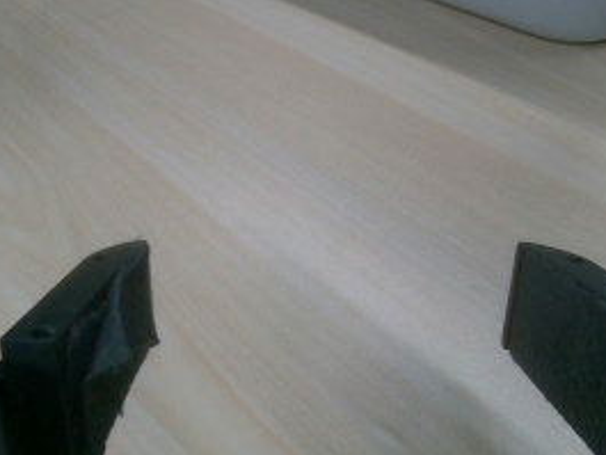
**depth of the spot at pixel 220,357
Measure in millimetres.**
154

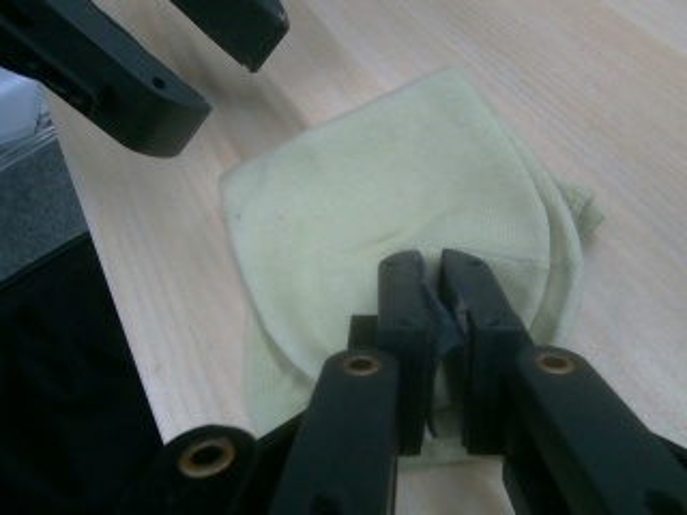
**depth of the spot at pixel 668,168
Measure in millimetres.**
124

